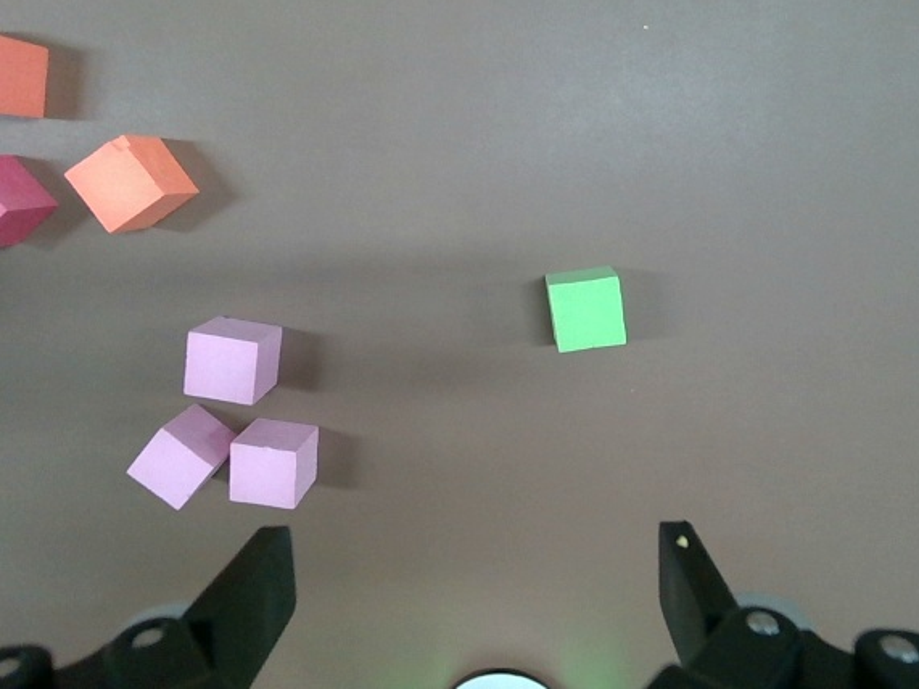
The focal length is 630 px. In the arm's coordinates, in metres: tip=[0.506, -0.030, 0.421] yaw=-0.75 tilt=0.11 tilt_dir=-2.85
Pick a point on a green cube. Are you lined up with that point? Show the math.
Green cube: pixel (583, 311)
Where the gripper would land: (528, 272)
Offset right in the picture ≈ 0.048 m
Offset up in the picture ≈ -0.024 m
Picture right, in the arm's axes = (cos(yaw), sin(yaw)) = (cos(-0.75), sin(-0.75)) = (0.732, -0.682)
Picture up, in the arm's axes = (-sin(yaw), cos(yaw)) = (0.682, 0.732)
Move = offset right × picture right + offset up × picture up = 0.048 × (0.732, -0.682) + (-0.024) × (0.682, 0.732) = (0.019, -0.050) m
Goal = tip + move = (0.506, -0.030) + (0.019, -0.050) = (0.525, -0.080) m
Length of the move = √(0.019² + (-0.050)²) = 0.053 m
Lined up (within 0.02 m)? 0.053 ≥ 0.02, so no
